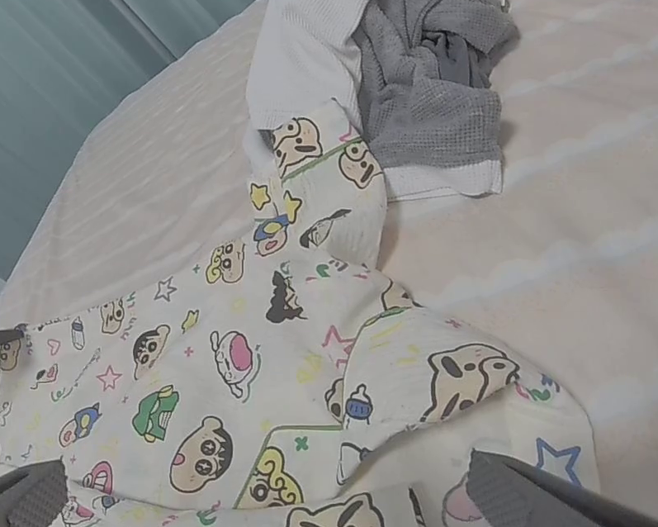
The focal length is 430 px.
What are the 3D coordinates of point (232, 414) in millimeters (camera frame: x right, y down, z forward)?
(-62, 100, 269)

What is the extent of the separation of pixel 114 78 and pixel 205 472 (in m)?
1.528

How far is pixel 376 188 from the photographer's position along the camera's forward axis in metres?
0.295

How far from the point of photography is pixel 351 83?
32.7 centimetres

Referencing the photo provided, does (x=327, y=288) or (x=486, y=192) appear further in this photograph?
(x=486, y=192)

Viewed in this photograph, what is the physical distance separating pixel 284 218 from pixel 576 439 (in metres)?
0.253

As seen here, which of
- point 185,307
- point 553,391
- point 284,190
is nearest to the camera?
point 553,391

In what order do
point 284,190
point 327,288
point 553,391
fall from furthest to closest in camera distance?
point 284,190 → point 327,288 → point 553,391

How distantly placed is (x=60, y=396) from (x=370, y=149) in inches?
15.11

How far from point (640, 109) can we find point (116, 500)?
42.7 centimetres

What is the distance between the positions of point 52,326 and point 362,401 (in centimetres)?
43.6

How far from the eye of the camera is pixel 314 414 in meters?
0.233

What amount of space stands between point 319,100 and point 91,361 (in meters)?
0.337

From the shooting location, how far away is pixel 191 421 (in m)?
0.272

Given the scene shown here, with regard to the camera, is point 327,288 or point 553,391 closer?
point 553,391

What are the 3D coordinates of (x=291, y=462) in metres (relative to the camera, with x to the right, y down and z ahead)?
(-0.018, 0.105, 0.214)

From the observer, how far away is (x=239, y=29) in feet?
3.061

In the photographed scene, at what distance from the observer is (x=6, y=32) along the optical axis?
1.133 m

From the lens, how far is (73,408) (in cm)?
35.6

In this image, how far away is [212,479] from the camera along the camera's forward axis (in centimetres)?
24.1

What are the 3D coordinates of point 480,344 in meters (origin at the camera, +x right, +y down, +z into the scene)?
(0.069, 0.036, 0.189)

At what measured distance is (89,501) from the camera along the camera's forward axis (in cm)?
25.9

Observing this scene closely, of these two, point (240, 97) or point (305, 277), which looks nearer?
point (305, 277)
